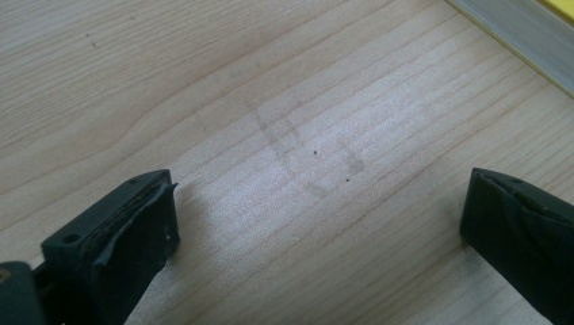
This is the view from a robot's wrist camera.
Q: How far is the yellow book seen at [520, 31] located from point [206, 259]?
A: 14.2 centimeters
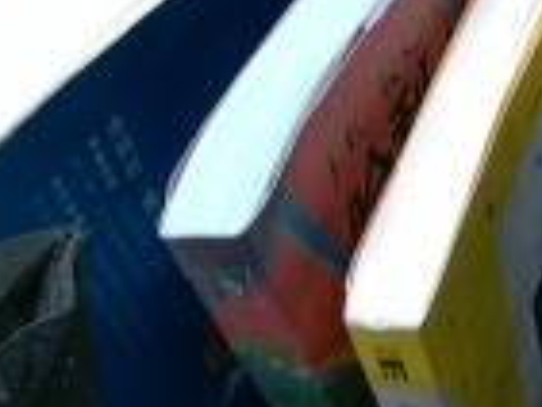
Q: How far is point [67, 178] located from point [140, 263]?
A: 3.6 centimeters
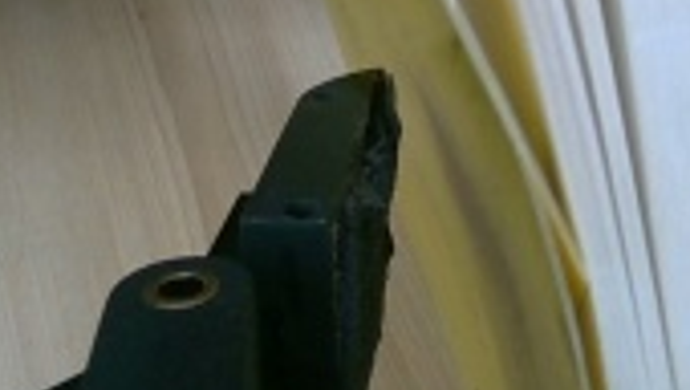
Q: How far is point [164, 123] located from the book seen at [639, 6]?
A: 26.3 centimeters
